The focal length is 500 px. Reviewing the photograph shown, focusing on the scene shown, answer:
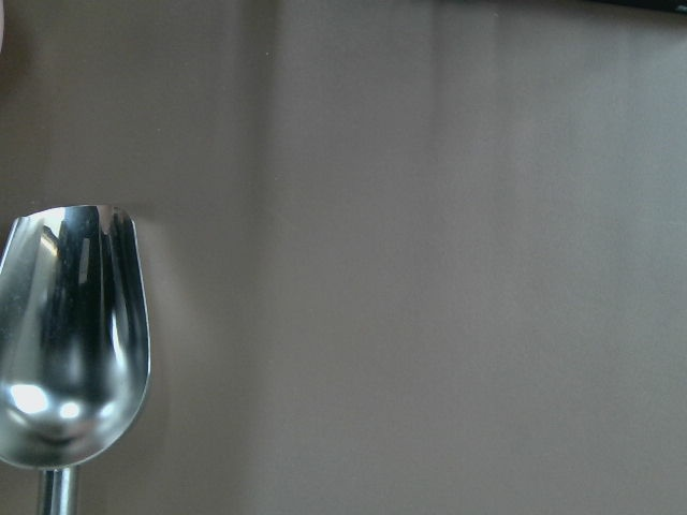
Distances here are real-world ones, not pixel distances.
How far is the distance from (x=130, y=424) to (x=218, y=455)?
0.058 meters

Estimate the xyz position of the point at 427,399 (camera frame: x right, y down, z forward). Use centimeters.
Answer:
(5.1, 8.9, 30.8)

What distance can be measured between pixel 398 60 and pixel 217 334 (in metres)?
0.205

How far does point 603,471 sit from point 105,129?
0.376m

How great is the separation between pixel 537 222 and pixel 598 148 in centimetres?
6.2

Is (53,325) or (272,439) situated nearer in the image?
(53,325)

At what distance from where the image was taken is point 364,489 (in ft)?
1.001

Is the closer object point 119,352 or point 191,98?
point 119,352

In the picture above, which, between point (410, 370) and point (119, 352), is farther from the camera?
point (410, 370)

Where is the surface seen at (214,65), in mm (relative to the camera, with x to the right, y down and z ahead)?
(-81, -118, 309)

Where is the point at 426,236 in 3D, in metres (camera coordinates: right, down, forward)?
(0.051, -0.012, 0.310)

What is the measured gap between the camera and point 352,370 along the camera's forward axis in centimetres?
30.7

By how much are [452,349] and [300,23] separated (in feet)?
0.740

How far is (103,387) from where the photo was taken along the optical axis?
278 millimetres

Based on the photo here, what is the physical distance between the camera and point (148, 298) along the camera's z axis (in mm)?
304

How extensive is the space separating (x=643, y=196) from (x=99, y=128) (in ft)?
1.127

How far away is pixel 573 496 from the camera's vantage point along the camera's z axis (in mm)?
309

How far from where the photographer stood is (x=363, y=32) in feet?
1.025

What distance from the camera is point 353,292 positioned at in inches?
12.12

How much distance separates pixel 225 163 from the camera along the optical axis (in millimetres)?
307

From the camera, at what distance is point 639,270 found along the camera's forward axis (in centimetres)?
31.4
